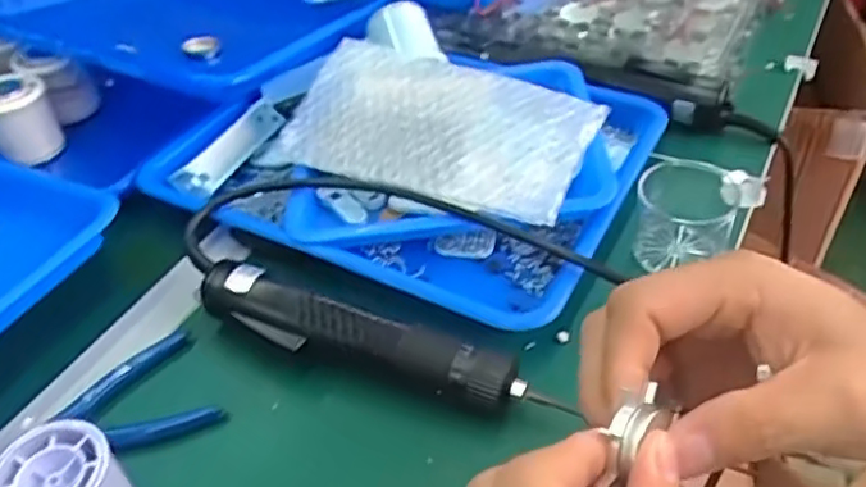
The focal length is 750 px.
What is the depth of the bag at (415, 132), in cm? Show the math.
Edges: (305, 95), (583, 161)
Physical size across the view: about 20.8 cm
Size in pixels = sqrt((583 - 305)^2 + (161 - 95)^2) = 286 px
Distance = focal length * physical size / size in pixels = 750 * 20.8 / 286 = 54.5 cm
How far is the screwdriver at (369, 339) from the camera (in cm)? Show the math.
Edges: (203, 280), (581, 414)
Physical size across the view: about 23.6 cm
Size in pixels = sqrt((581 - 203)^2 + (414 - 280)^2) = 401 px
Distance = focal length * physical size / size in pixels = 750 * 23.6 / 401 = 44.1 cm
